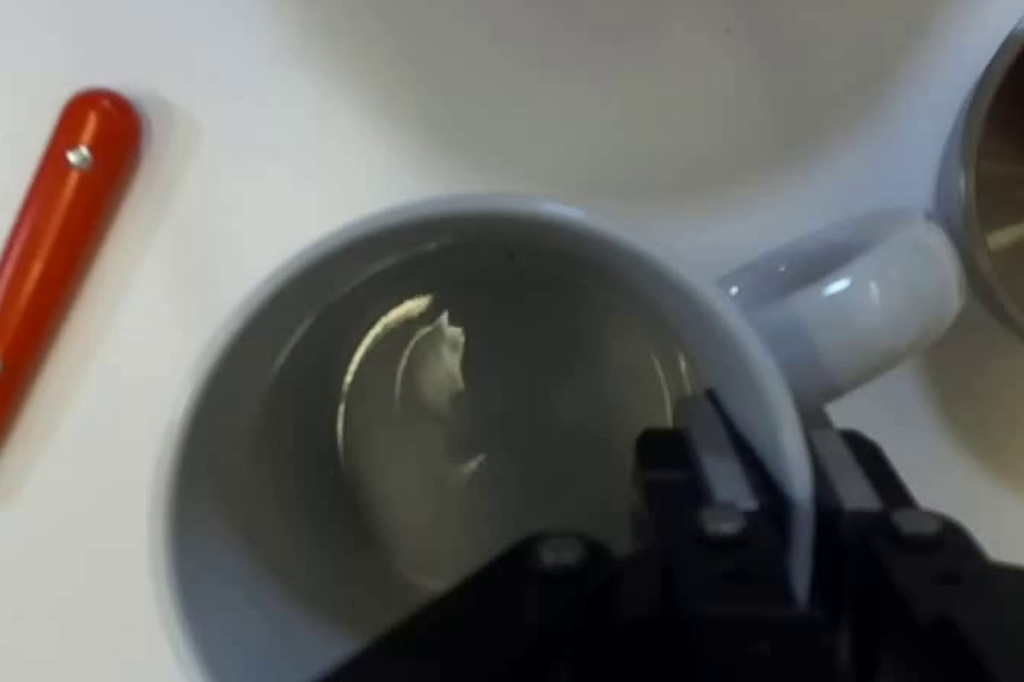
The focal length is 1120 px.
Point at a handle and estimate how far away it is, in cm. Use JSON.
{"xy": [98, 132], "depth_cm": 25.4}
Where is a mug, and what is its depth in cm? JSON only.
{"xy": [302, 508], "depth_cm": 19.5}
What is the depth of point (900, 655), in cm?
12.3
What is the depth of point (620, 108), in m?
0.265
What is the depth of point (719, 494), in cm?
13.9
